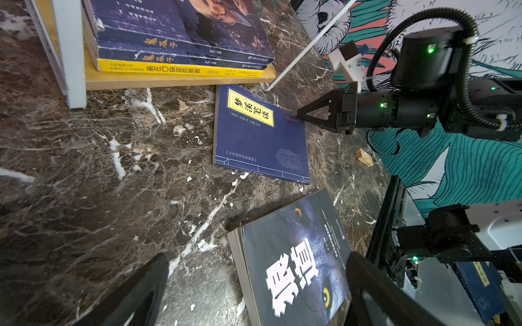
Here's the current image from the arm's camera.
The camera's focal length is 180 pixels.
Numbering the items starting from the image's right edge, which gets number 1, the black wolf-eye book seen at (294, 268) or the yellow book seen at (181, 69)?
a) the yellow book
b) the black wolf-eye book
b)
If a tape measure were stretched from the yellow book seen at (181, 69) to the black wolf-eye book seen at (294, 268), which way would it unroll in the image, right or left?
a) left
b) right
b)
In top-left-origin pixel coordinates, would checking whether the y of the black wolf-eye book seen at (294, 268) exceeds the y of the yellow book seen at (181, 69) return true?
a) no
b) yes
b)
